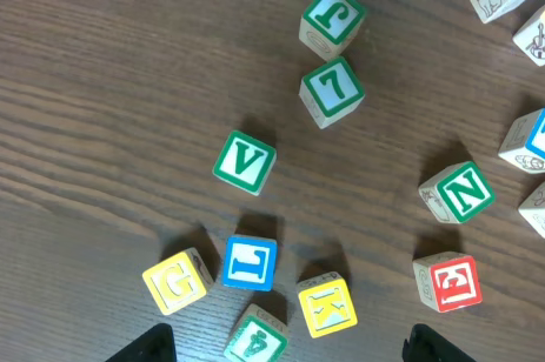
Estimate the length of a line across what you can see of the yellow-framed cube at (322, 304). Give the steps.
Real size ≈ 3.0 cm
Edge pixels: (303, 311), (350, 296)
Size in the image = sqrt((350 - 303)^2 + (311 - 296)^2) = 49 px
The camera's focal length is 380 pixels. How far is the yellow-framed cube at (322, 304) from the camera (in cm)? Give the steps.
Distance = focal length * real size / size in the image = 380 * 3.0 / 49 = 23.3 cm
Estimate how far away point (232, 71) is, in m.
0.264
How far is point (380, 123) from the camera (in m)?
0.267
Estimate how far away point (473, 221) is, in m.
0.268
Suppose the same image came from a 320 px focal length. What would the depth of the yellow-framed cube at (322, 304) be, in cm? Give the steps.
Distance = focal length * real size / size in the image = 320 * 3.0 / 49 = 19.6 cm
